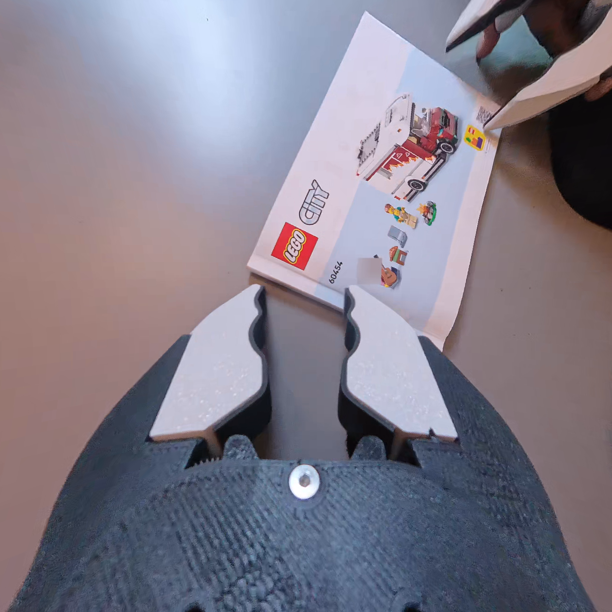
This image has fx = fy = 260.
Input: Work out which of the toy building-set instruction booklet near <381, 198> and point <267, 443> is closer to the camera. Answer in a sentence.
Output: Comparing how far the toy building-set instruction booklet near <381, 198> and point <267, 443> are from the camera, the nearer is point <267, 443>.
Input: Is point <401, 40> nearer to the point the photo was taken from than the grey table near <132, 165>?
Output: Nope.
Input: From where this photo was taken, how far away is point <105, 324>? Answer in a sentence.
Output: In this image, the depth of point <105, 324> is roughly 12.8 centimetres.
Input: Need the closer of point <509, 161> and point <22, 16> to the camera. Answer in a sentence.
Output: When point <509, 161> and point <22, 16> are compared by distance to the camera, the closer is point <22, 16>.
Input: How far is point <509, 161> to the grey table near <132, 165>? Answer in a sentence.
Output: A straight line from point <509, 161> to the grey table near <132, 165> would be 26.4 centimetres long.
Input: Say how far point <105, 324> is from the toy building-set instruction booklet near <381, 198>. Answer in a sentence.
Output: The vector from point <105, 324> to the toy building-set instruction booklet near <381, 198> has a length of 17.6 centimetres.
Input: Tell me if point <176, 244> is nearer to the camera than 7.5 centimetres.
Output: Nope.
Input: Point <4, 292> — depth? Tell me briefly.
Output: The camera's distance to point <4, 292> comes out to 12.1 centimetres.
